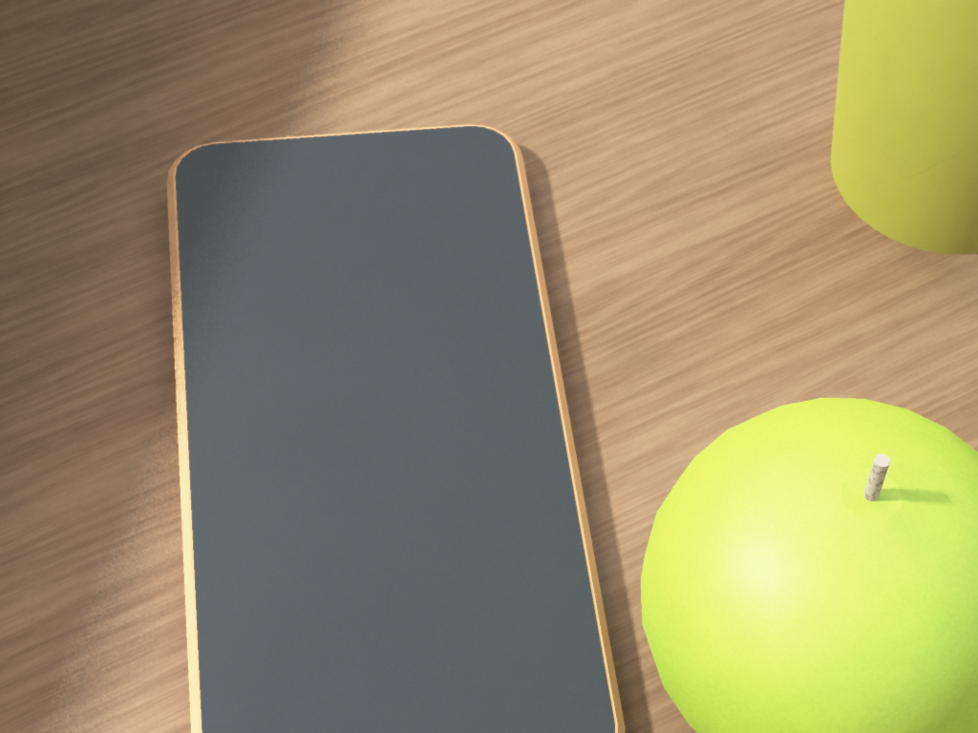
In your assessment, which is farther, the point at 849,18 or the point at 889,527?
the point at 849,18

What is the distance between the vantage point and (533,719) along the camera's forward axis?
381 mm

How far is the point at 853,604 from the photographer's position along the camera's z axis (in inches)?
13.28

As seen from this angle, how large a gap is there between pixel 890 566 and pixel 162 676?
0.139 meters

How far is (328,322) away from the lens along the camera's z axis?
1.422 ft

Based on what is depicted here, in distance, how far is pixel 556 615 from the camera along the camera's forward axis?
394 millimetres

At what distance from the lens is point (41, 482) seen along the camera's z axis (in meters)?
0.418

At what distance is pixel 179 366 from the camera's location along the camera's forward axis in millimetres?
426

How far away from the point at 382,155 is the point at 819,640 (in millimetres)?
171

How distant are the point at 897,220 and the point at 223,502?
15.9cm

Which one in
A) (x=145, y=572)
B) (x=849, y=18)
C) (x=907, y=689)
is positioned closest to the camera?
(x=907, y=689)

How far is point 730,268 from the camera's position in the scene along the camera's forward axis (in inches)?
17.94

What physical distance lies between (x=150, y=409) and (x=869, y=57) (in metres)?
0.163

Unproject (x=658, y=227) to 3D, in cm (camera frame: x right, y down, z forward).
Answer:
(3.7, -3.0, 46.2)

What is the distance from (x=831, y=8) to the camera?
50.5cm

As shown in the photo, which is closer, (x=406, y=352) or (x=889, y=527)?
(x=889, y=527)

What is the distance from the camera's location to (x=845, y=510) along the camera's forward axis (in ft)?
1.126

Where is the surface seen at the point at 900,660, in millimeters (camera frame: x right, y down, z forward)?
(66, 47, 337)

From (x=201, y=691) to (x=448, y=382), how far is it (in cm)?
8.3

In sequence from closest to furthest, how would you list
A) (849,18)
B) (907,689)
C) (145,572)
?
1. (907,689)
2. (145,572)
3. (849,18)

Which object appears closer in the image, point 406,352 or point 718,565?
point 718,565

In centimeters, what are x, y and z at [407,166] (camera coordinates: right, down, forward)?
(-1.8, -4.4, 45.9)

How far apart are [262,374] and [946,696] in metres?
0.155
